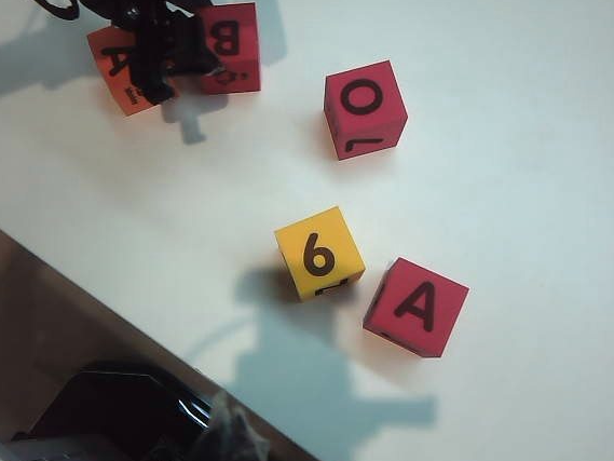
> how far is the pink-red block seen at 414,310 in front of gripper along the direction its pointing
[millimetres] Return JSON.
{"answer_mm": 195}
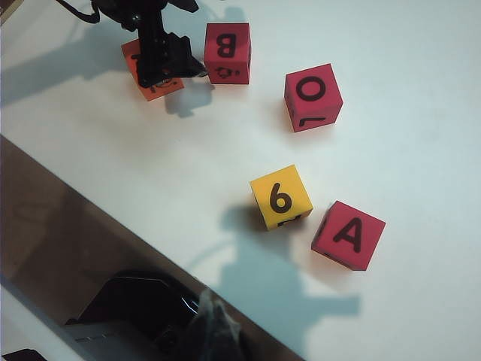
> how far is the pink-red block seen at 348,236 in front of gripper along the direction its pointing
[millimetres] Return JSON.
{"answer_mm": 193}
